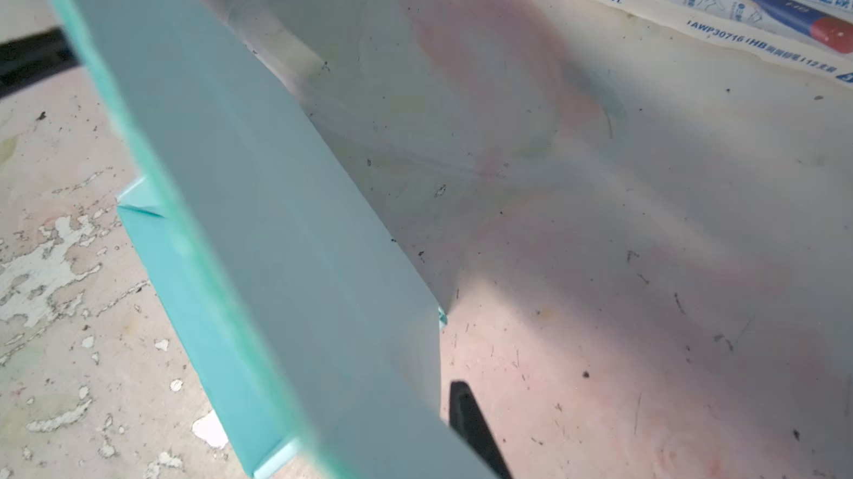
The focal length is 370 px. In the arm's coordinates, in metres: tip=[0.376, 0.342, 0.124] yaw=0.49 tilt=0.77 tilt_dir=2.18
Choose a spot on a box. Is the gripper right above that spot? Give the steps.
Box: pixel (826, 27)
Spot straight below the gripper: (436, 356)
Offset right in the picture ≈ 0.221 m
Offset up in the picture ≈ 0.161 m
Picture right, in the arm's axes = (cos(yaw), sin(yaw)) = (cos(0.49), sin(0.49)) = (0.882, 0.471)
Picture up, in the arm's axes = (-sin(yaw), cos(yaw)) = (-0.471, 0.882)
Move = offset right × picture right + offset up × picture up = 0.221 × (0.882, 0.471) + 0.161 × (-0.471, 0.882) = (0.119, 0.246) m
Goal = tip + move = (0.376, 0.342) + (0.119, 0.246) = (0.495, 0.588) m
Distance to move = √(0.119² + 0.246²) = 0.273 m
Lined up (within 0.02 m)? 0.273 ≥ 0.02, so no
